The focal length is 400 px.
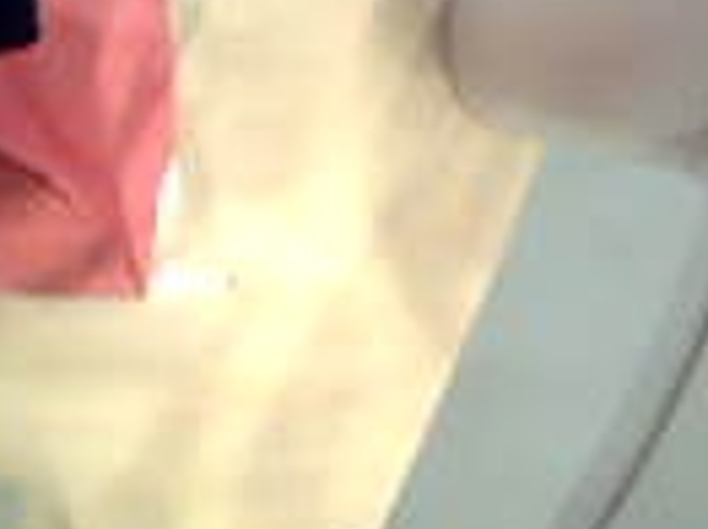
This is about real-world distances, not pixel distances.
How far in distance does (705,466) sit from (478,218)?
2.094 feet

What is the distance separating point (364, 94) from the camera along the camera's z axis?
278 millimetres

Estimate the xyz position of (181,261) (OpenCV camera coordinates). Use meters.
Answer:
(-0.113, 0.000, 0.264)

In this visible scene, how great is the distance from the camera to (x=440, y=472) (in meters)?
0.980

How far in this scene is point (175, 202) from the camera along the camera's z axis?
250 mm

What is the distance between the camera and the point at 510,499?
807 millimetres

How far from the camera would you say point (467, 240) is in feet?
1.241

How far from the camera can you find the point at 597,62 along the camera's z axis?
18.1 centimetres

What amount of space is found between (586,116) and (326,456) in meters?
0.375

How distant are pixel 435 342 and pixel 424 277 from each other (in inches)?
3.13

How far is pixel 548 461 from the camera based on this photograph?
749 millimetres

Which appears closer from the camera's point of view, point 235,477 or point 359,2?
point 359,2

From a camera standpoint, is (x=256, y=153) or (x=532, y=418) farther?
(x=532, y=418)

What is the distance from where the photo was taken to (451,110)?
317mm

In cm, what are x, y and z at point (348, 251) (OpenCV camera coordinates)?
(-0.5, -1.0, 32.1)

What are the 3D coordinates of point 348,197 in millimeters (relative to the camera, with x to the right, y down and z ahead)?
(-5, -50, 304)

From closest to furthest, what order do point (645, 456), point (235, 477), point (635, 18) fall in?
point (635, 18), point (235, 477), point (645, 456)

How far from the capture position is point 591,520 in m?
0.649

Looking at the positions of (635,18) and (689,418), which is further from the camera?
(689,418)

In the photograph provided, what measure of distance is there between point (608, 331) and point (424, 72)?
65.9 cm

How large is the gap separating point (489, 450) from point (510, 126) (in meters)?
0.823

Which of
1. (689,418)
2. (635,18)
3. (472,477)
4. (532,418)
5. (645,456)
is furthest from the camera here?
(472,477)

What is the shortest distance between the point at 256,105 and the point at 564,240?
0.746m
